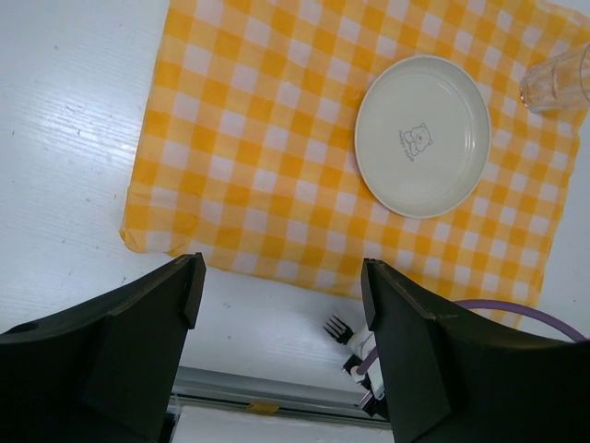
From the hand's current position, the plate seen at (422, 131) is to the right.
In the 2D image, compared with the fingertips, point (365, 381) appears lower.
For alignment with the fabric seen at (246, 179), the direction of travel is left.
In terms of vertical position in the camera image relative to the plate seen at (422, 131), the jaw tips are further down.
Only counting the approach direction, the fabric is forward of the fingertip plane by 22 cm.
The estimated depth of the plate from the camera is 47 cm.
